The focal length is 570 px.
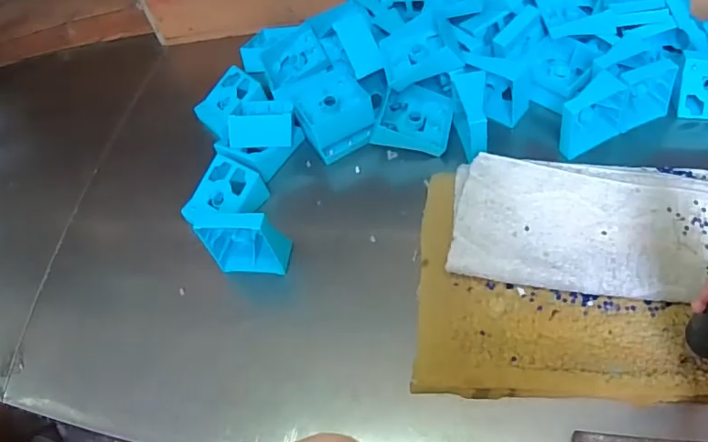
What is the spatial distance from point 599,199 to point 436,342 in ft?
0.753

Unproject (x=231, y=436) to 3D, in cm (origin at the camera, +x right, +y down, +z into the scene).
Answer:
(-12.9, 21.2, 53.2)

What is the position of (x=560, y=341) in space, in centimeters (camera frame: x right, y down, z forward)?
(19.3, 11.2, 49.6)

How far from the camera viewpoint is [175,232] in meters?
0.710

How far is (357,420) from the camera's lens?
1.680 feet

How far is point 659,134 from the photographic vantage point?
26.58 inches

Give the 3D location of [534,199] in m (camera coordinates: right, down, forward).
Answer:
(0.188, -0.025, 0.571)

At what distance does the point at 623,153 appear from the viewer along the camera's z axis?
0.676 m

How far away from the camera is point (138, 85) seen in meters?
0.946

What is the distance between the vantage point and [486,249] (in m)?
0.543

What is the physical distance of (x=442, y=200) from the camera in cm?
61.0

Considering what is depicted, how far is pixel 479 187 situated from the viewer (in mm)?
587

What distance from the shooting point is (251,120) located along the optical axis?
70.6 centimetres

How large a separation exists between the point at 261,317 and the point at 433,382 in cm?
21.1

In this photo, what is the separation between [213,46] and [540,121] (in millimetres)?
583
